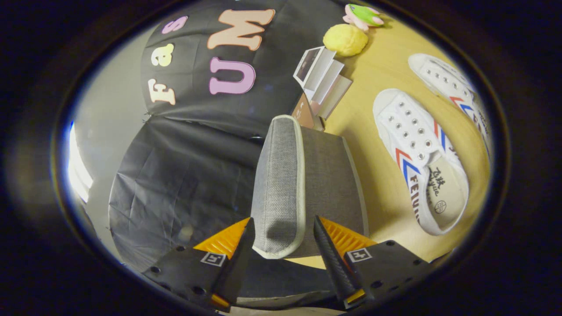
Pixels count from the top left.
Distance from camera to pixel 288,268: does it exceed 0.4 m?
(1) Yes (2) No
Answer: 1
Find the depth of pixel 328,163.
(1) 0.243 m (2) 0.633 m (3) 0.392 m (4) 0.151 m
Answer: 1
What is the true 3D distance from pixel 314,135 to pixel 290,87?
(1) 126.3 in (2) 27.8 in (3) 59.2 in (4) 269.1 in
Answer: 2
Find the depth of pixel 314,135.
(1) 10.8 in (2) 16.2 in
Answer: 1
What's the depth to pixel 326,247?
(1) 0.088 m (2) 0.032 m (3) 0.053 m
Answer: 1
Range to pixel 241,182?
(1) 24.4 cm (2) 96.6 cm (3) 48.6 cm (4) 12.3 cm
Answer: 2
